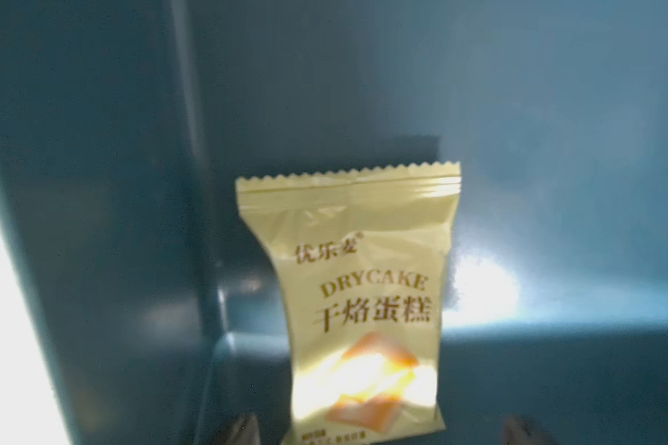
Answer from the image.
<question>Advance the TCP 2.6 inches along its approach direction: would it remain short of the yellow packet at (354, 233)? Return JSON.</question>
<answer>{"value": false}</answer>
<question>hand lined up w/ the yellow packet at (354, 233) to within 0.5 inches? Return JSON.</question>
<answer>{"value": false}</answer>
